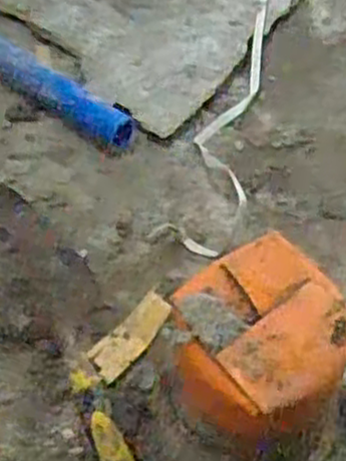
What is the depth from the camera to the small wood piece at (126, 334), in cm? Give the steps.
Opposite edges: (97, 373), (168, 302)
True size across the view ≈ 7.7 cm
Size in the image = √((168 − 97)² + (373 − 302)²) = 100 px
Focal length ≈ 780 px
Distance from the camera = focal length × true size / size in the image = 780 × 7.7 / 100 = 60.1 cm
